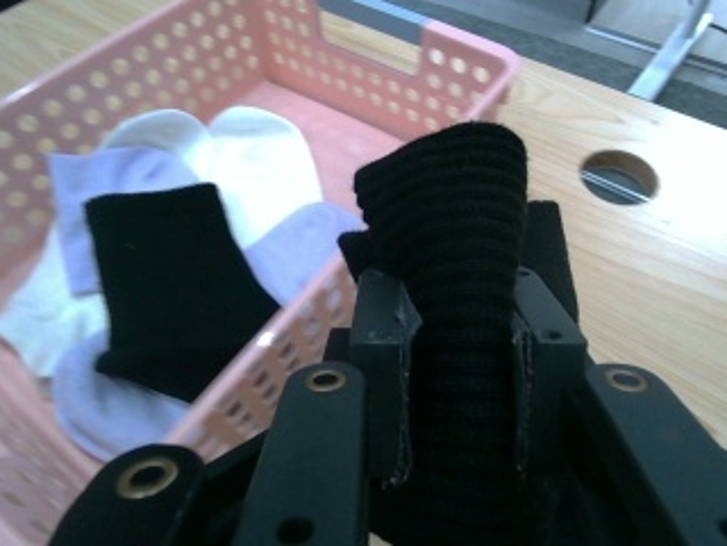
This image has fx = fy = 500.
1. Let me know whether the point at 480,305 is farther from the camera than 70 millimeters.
yes
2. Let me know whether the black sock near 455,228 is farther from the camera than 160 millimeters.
no
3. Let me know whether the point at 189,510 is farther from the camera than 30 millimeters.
yes
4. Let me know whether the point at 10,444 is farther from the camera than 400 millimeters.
no
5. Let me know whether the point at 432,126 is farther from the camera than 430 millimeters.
no
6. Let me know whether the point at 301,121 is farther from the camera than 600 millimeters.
no
